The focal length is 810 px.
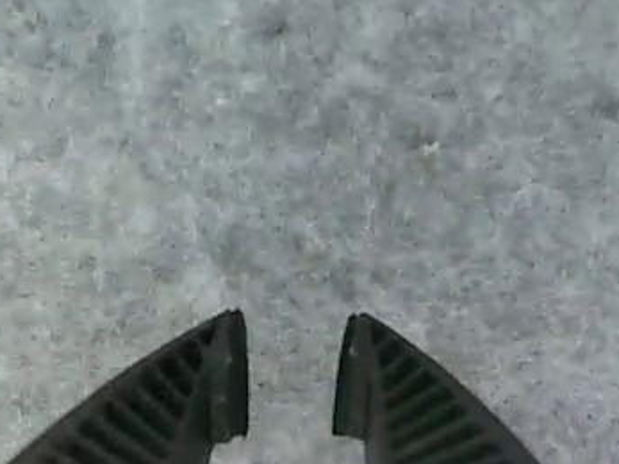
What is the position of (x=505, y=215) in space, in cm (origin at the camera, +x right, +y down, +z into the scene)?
(3.7, -0.3, 15.3)

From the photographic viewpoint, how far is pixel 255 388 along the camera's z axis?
154 millimetres

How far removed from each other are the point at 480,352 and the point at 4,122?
98 millimetres

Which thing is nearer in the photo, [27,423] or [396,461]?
[396,461]

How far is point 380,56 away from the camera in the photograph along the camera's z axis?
0.146 m

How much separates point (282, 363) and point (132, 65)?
62 mm

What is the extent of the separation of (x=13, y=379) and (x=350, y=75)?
3.30 inches

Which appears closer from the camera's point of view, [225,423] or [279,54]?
[225,423]

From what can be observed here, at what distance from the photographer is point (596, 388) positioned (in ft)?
0.525

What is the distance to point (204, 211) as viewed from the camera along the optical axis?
5.84 inches

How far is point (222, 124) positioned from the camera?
146mm

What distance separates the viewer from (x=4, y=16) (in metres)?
0.141

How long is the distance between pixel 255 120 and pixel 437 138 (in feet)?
0.111

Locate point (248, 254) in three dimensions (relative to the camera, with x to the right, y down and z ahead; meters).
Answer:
(-0.011, 0.004, 0.150)

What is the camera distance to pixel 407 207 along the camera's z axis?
0.497 ft

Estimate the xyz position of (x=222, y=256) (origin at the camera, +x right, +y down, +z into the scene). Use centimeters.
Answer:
(-1.6, 0.4, 15.0)

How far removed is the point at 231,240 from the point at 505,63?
0.196 ft

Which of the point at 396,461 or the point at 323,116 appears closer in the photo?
the point at 396,461

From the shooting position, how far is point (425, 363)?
0.118m

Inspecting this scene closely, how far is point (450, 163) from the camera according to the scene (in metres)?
0.151
